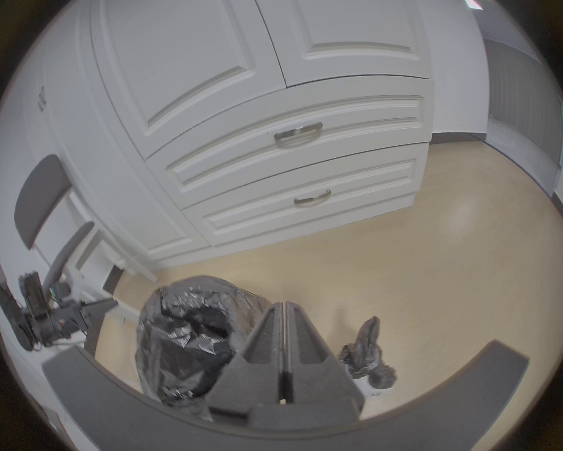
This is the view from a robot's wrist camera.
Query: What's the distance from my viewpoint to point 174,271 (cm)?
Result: 63.1 centimetres
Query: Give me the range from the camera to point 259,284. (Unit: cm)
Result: 47.3 centimetres
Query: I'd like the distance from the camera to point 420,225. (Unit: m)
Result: 0.422 metres
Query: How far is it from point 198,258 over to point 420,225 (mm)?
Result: 885 millimetres
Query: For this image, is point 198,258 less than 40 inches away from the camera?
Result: yes
